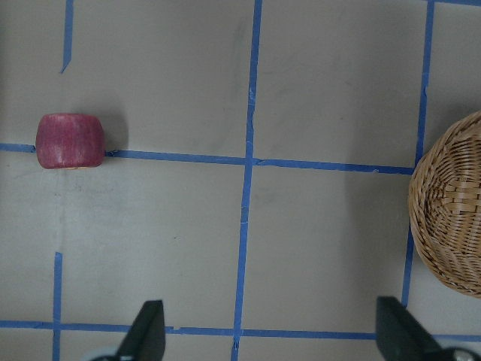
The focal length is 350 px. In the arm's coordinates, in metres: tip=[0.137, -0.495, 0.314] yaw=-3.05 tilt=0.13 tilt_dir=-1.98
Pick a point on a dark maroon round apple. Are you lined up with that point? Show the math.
Dark maroon round apple: pixel (71, 142)
Going straight down, the gripper lands at: (238, 222)
Gap right in the picture: about -0.192 m
Gap up in the picture: about 0.107 m
Picture right, in the arm's axes = (cos(yaw), sin(yaw)) = (cos(-3.05), sin(-3.05)) = (-0.996, -0.091)
Picture up, in the arm's axes = (-sin(yaw), cos(yaw)) = (0.091, -0.996)
Move = gap right * picture right + gap up * picture up = -0.192 * (-0.996, -0.091) + 0.107 * (0.091, -0.996) = (0.201, -0.089) m
New position = tip + move = (0.137, -0.495) + (0.201, -0.089) = (0.338, -0.584) m
Distance to move = sqrt(0.201^2 + (-0.089)^2) = 0.220 m
Lined up (within 0.02 m)? 0.220 >= 0.02, so no
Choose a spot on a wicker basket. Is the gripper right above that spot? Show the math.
Wicker basket: pixel (445, 186)
Going straight down, the gripper lands at: (238, 222)
Gap right in the picture: about 0.283 m
Gap up in the picture: about 0.043 m
Picture right, in the arm's axes = (cos(yaw), sin(yaw)) = (cos(-3.05), sin(-3.05)) = (-0.996, -0.091)
Picture up, in the arm's axes = (-sin(yaw), cos(yaw)) = (0.091, -0.996)
Move = gap right * picture right + gap up * picture up = 0.283 * (-0.996, -0.091) + 0.043 * (0.091, -0.996) = (-0.278, -0.069) m
New position = tip + move = (0.137, -0.495) + (-0.278, -0.069) = (-0.141, -0.564) m
Distance to move = sqrt((-0.278)^2 + (-0.069)^2) = 0.286 m
Lined up (within 0.02 m)? 0.286 >= 0.02, so no
